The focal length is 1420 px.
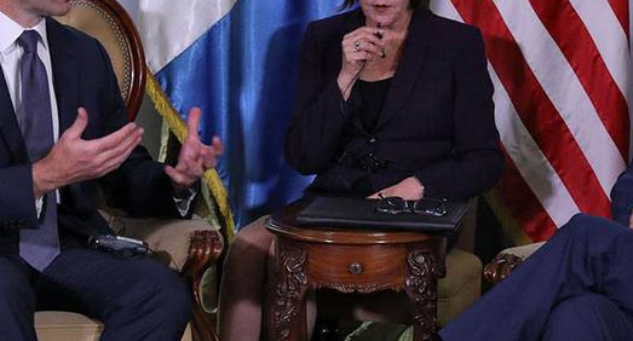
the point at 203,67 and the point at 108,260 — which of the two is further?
the point at 203,67

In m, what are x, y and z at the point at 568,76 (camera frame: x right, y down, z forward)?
(0.71, -0.26, 3.99)

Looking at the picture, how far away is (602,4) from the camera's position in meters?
3.94

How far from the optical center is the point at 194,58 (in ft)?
13.7

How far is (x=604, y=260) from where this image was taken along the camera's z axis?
9.64 feet

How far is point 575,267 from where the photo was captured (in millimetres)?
2937

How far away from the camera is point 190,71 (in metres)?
4.17

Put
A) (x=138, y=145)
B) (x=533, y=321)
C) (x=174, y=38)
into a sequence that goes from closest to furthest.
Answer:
1. (x=533, y=321)
2. (x=138, y=145)
3. (x=174, y=38)

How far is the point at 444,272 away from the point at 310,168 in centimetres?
49

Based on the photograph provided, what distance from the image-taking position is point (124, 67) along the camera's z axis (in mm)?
3762

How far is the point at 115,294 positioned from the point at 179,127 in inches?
44.2

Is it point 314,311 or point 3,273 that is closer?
point 3,273

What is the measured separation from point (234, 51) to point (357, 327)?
91cm

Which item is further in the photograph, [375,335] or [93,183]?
[375,335]

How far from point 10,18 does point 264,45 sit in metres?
1.07

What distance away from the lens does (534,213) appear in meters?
4.03

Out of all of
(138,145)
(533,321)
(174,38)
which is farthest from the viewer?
(174,38)

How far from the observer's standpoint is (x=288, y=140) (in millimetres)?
3621

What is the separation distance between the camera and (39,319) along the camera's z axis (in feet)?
10.1

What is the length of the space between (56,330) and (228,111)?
4.19ft

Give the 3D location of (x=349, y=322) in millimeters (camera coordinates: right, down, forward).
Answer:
(99, 458, 4312)

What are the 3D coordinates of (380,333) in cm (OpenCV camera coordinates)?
(19, 49, 430)

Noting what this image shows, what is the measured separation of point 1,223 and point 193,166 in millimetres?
430
